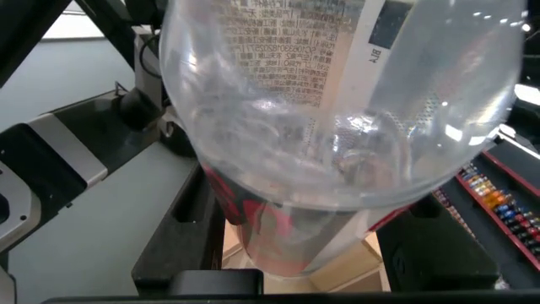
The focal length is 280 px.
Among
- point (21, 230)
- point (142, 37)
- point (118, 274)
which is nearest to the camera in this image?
point (21, 230)

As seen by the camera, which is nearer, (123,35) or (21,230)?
(21,230)

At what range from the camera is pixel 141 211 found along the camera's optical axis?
1.41 metres

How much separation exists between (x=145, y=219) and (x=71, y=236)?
33.9cm

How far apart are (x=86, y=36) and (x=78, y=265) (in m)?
1.44

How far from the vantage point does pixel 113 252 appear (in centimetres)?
117.9

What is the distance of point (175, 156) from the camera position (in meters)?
1.87

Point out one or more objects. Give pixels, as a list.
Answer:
- bottle (337, 118)

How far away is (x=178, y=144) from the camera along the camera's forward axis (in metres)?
1.84

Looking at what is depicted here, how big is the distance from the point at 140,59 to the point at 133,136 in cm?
18.5

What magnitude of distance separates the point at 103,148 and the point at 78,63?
1399mm

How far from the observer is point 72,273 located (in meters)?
1.03

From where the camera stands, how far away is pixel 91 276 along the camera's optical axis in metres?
1.07

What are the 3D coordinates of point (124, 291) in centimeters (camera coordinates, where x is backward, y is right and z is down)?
(-111.0, -59.1, 57.0)

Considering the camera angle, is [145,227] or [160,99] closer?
[160,99]

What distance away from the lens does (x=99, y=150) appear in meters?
0.52

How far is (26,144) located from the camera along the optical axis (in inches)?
17.14

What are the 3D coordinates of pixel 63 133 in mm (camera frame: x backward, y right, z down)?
(-483, -365, -33)
